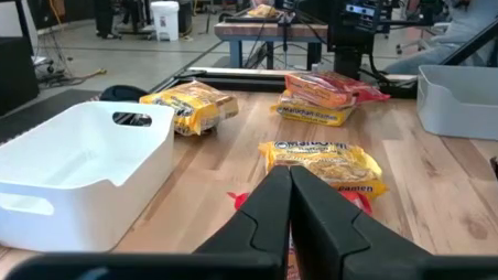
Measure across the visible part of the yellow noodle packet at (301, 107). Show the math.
Actual span ≈ 11.7 cm
Opposite edges: (278, 102), (345, 119)
Span in the image = √((345 − 278)² + (119 − 102)²) = 69 px
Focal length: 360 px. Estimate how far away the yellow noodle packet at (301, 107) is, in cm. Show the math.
Distance from the camera = focal length × actual span ÷ span in the image = 360 × 11.7 ÷ 69 = 61.0 cm
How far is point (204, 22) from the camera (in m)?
6.081
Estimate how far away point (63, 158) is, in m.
0.442
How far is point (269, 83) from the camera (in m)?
0.787
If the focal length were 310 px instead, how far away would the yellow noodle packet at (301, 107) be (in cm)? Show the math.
Distance from the camera = focal length × actual span ÷ span in the image = 310 × 11.7 ÷ 69 = 52.6 cm
